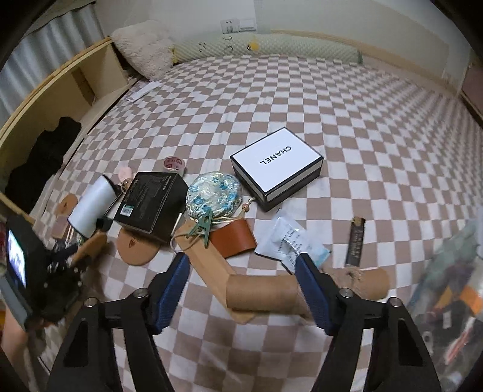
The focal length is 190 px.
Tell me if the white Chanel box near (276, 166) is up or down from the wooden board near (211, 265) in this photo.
up
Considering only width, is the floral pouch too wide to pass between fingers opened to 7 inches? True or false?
false
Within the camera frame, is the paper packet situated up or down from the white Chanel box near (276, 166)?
down
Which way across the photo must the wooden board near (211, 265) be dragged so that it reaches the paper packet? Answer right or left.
right
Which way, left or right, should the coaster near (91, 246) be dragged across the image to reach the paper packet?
right
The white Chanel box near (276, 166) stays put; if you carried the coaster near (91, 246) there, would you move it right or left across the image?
right
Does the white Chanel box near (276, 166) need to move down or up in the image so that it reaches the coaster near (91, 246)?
down
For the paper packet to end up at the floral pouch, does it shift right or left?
left
